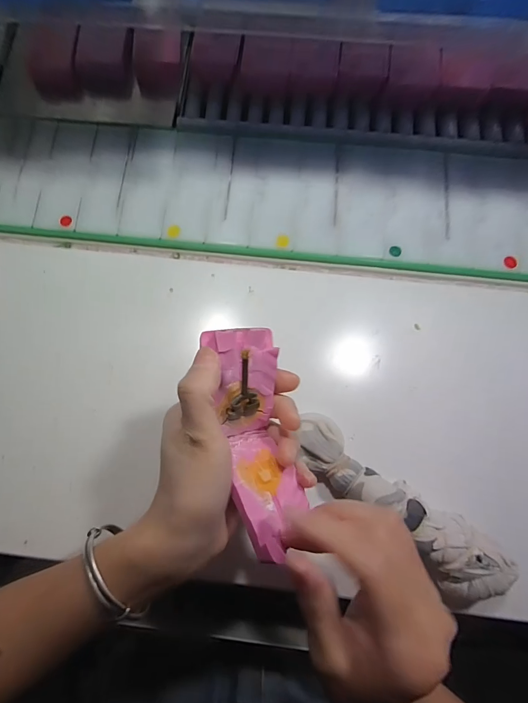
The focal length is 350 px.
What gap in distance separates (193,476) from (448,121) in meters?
0.407

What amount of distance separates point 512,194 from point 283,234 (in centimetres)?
20.6

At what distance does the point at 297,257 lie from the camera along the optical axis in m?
0.320

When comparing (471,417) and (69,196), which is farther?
(471,417)

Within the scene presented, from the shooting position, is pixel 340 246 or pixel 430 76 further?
pixel 430 76

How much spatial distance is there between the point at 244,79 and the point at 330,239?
0.619ft

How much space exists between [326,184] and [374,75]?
120mm

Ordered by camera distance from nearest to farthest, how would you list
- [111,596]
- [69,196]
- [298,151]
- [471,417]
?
[111,596] → [69,196] → [298,151] → [471,417]

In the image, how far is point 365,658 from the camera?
145mm

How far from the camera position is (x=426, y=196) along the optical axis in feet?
1.131

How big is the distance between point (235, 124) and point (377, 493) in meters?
0.353

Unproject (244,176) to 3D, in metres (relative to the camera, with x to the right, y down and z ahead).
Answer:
(-0.022, -0.153, 0.335)

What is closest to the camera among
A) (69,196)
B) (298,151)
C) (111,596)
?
(111,596)

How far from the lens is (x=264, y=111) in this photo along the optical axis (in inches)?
14.67

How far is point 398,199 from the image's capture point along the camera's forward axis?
341mm

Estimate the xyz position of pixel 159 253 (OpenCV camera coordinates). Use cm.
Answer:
(-9.7, -8.5, 31.6)

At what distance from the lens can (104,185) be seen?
12.51 inches

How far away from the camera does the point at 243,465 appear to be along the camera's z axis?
0.634ft

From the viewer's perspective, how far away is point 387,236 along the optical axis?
0.328 m

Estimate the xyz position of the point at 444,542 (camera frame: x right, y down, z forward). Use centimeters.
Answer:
(11.3, 12.5, 22.8)

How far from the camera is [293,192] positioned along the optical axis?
335 millimetres

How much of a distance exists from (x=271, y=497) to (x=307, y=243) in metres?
0.218

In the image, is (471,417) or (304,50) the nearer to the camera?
(304,50)
